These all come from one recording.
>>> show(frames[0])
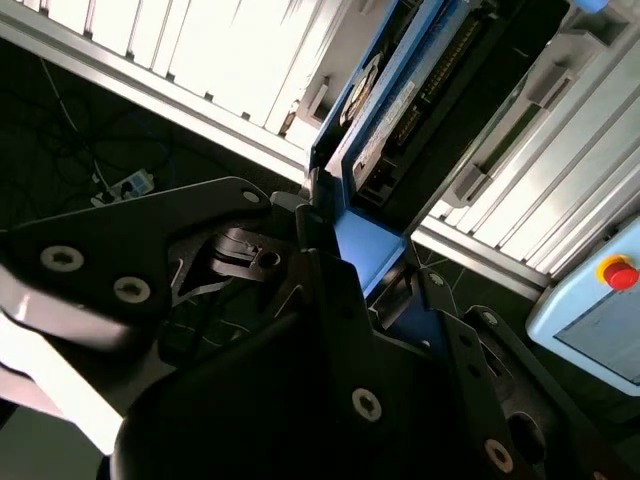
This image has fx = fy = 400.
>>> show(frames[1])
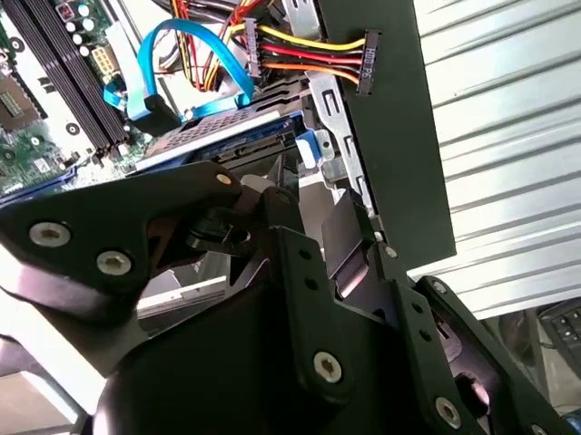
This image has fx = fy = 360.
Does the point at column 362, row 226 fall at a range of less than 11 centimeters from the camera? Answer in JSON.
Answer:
{"answer": false}
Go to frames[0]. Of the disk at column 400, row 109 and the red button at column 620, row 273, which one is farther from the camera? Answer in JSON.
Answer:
{"answer": "red button"}
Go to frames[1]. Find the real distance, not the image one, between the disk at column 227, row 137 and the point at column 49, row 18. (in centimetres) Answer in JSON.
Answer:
{"answer_cm": 20.2}
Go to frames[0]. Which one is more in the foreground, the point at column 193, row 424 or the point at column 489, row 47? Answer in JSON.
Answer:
{"answer": "point at column 193, row 424"}
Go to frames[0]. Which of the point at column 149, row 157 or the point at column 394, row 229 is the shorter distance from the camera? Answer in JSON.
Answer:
{"answer": "point at column 394, row 229"}
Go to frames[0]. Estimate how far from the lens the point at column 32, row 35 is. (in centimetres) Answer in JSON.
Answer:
{"answer_cm": 36.0}
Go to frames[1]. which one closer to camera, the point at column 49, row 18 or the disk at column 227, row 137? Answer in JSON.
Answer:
{"answer": "disk at column 227, row 137"}
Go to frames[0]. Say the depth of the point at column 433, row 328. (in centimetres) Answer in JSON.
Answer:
{"answer_cm": 10.1}
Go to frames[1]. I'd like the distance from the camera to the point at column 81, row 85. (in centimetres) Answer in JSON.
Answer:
{"answer_cm": 30.0}
